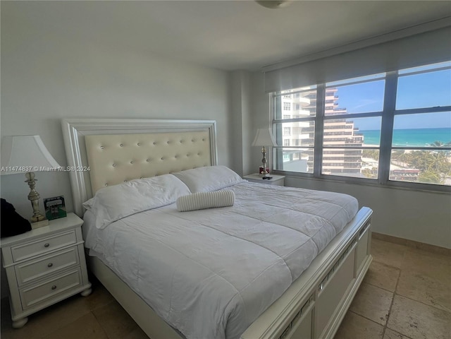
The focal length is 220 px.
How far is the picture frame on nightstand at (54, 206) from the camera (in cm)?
187.9
